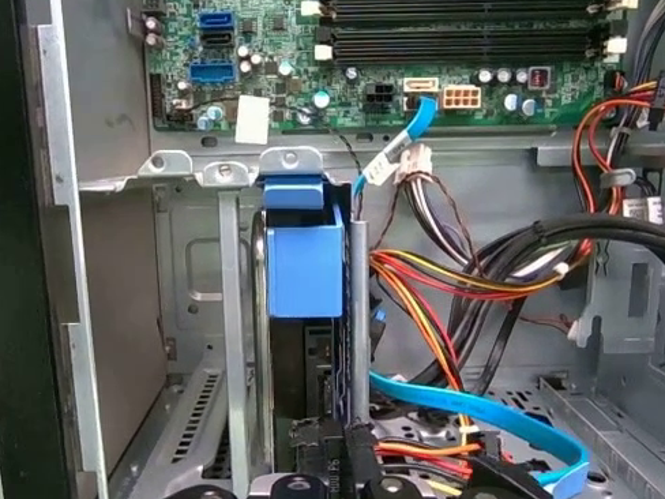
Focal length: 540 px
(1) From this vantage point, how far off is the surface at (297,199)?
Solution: ~0.146 metres
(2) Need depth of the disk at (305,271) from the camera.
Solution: ~0.153 metres
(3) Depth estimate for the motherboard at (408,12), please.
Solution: ~0.274 metres
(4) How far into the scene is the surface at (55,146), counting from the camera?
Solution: ~0.134 metres
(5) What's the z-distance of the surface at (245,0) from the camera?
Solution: ~0.273 metres
